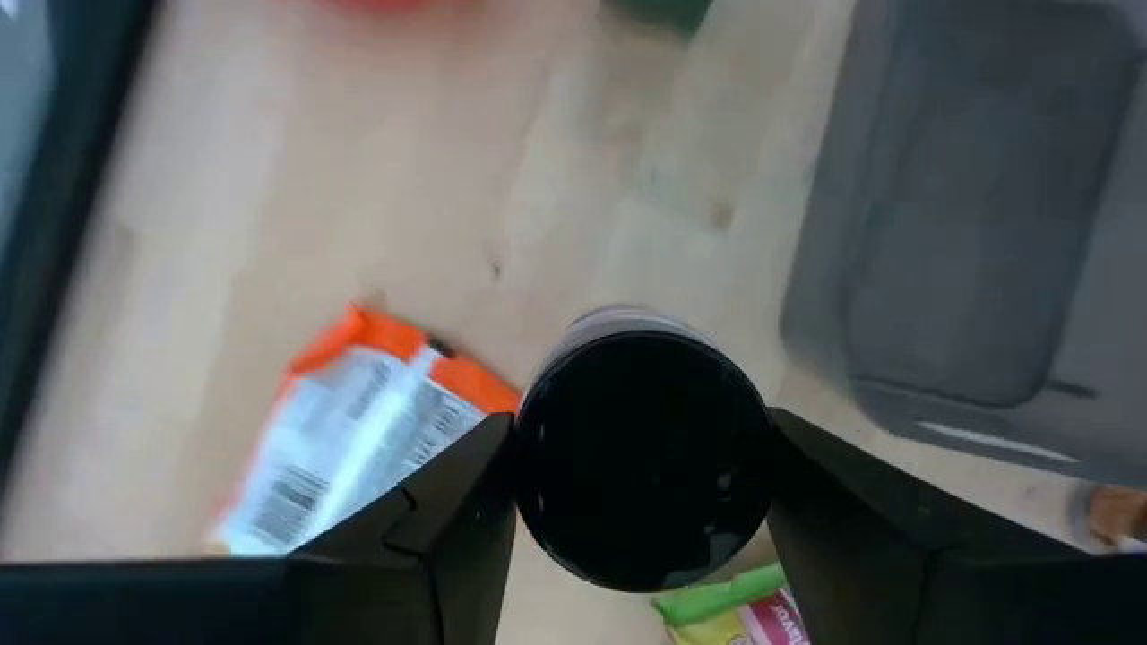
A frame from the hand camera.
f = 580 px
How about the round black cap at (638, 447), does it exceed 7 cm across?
no
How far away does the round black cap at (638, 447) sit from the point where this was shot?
approx. 9 cm
